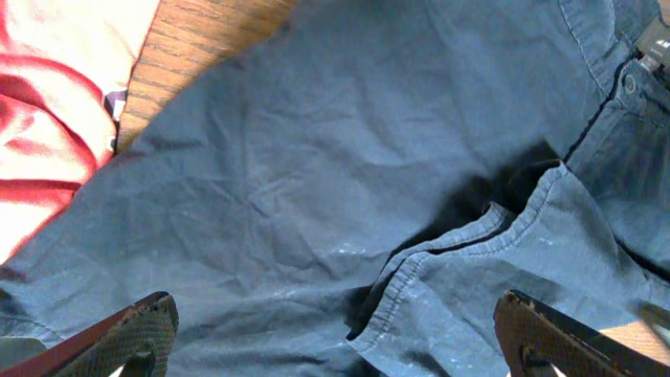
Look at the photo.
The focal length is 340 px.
The red cloth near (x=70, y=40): left or right of the hand? -> Left
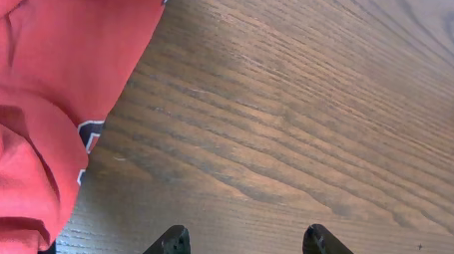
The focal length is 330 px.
The red cloth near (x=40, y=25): left or right of the hand? -> Left
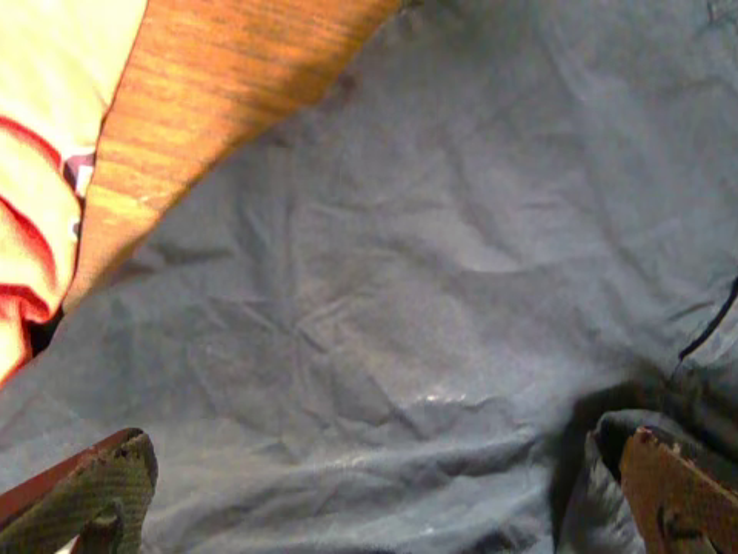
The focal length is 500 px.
The red cloth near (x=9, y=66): left or right of the hand? -> Left
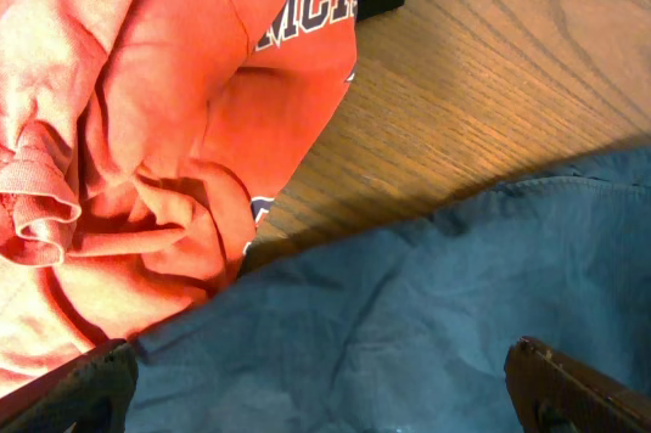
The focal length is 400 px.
The red cloth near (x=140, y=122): left or right of the hand? -> Left
